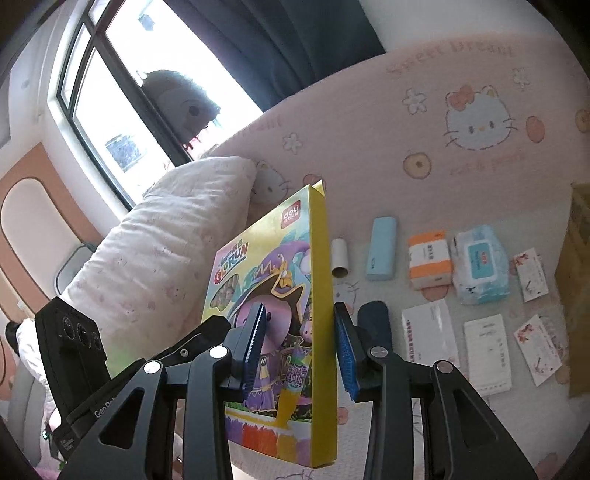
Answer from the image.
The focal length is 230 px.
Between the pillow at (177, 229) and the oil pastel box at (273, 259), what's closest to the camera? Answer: It looks like the oil pastel box is nearer.
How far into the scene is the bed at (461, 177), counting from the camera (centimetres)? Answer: It's 39.0 cm away.
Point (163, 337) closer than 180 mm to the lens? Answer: Nope.
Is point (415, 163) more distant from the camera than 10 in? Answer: Yep.
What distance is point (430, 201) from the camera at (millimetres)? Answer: About 447 mm from the camera.
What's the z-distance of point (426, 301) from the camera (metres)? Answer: It's roughly 0.362 m from the lens.
